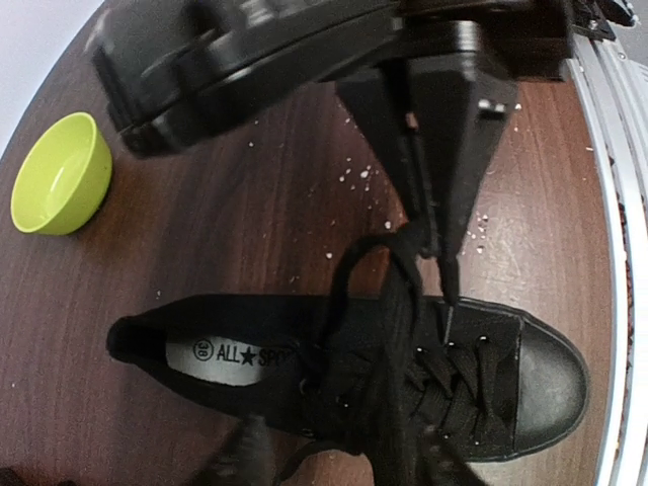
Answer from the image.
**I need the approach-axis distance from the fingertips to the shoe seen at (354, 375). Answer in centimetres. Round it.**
4

